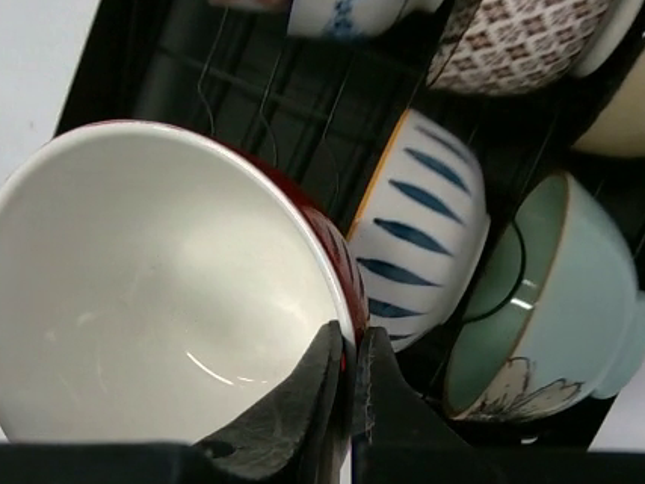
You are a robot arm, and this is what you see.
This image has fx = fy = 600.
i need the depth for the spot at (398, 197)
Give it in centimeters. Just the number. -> 21.6
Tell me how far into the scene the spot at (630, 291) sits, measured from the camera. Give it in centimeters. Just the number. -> 22.5
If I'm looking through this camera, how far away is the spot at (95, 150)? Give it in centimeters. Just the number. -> 15.2
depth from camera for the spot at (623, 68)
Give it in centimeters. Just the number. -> 20.9
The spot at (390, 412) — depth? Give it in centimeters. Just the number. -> 8.6
